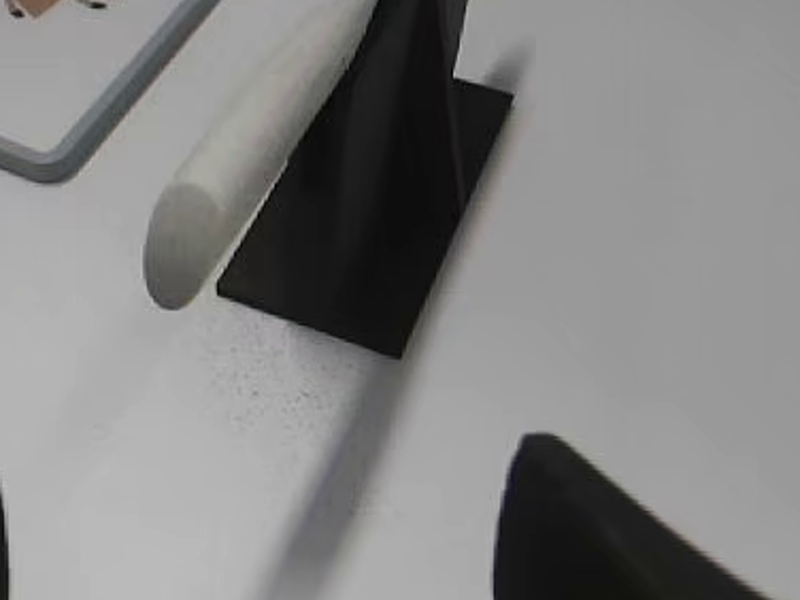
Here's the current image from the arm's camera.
The side-to-side move that centers the gripper on the board at (137, 50) is 49 millimeters left.
The lateral correction needed for the stand at (379, 156) is to the right.
